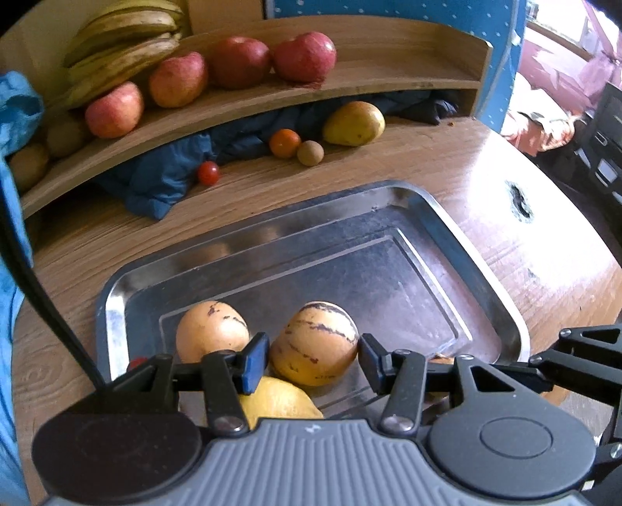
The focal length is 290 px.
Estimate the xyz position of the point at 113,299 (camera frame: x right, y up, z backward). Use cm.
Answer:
(-16.4, -2.5, -19.3)

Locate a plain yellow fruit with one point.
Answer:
(278, 401)

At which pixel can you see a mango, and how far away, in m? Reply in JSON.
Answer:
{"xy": [354, 123], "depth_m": 0.276}

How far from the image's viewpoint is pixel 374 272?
0.721 ft

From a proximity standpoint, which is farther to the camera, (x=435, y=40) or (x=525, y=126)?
(x=525, y=126)

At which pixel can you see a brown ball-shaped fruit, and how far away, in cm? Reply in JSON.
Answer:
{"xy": [310, 153], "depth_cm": 27.6}

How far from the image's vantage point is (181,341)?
15.4cm

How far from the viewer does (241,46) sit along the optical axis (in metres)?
0.23

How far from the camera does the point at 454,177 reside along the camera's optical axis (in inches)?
11.23

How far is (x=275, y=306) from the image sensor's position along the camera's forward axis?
0.671 ft

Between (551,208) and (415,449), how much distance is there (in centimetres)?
37.2

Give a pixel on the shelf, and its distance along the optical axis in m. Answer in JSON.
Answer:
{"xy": [389, 82], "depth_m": 0.282}

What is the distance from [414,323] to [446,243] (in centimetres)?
8.0

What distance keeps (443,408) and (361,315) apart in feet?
0.29

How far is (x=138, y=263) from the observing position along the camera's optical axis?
20.7 cm

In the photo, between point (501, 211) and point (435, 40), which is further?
point (435, 40)

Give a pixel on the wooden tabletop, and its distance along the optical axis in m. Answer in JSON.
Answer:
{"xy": [525, 249], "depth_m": 0.232}

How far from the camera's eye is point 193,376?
94 mm

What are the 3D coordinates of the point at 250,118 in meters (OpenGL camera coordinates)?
(-0.066, 0.156, -0.265)

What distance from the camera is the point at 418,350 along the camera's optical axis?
0.18m

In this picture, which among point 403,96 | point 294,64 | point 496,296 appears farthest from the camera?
point 403,96

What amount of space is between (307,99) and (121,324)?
27.8 centimetres

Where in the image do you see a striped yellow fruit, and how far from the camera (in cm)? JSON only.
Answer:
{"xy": [314, 343], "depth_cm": 12.6}
